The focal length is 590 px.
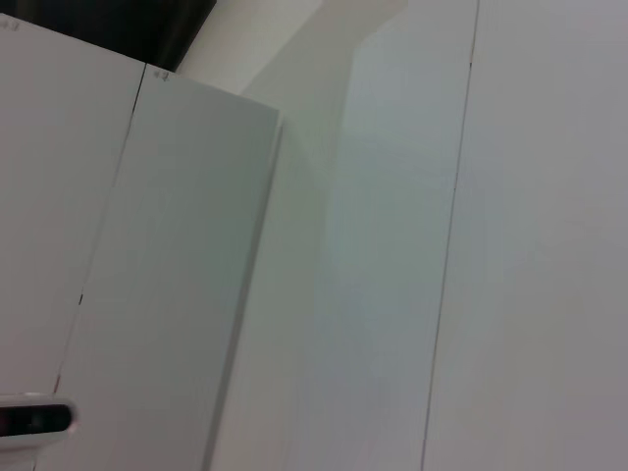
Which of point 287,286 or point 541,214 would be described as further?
point 287,286

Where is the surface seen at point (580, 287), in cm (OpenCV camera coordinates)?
(24.6, 4.8, 56.8)

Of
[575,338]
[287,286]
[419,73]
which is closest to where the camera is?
[575,338]

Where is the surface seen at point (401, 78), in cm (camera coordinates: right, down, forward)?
(13.2, -25.9, 97.0)

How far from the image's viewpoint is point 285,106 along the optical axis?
1.467 meters

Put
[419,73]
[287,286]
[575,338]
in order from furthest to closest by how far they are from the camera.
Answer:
[287,286] → [419,73] → [575,338]

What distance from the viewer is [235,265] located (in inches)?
55.01

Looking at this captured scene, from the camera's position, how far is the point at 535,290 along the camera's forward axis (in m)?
0.617

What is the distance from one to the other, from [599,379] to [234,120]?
109.9 centimetres

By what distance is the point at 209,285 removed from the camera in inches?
53.71

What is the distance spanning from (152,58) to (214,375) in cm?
201.6

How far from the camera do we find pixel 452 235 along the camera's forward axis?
0.759 m

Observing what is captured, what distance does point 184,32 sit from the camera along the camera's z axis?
267.7 cm

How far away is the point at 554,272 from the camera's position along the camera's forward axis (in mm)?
600

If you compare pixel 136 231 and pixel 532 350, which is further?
pixel 136 231

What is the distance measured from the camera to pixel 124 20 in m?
3.087

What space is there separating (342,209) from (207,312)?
47.6 cm

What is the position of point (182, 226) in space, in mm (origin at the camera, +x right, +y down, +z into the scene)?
(-316, -27, 1357)

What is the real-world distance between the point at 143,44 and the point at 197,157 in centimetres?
189.2

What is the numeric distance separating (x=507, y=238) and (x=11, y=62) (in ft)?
3.661

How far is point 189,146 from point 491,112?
0.827 metres

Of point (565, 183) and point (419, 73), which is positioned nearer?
point (565, 183)

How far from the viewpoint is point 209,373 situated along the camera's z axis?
4.384 feet
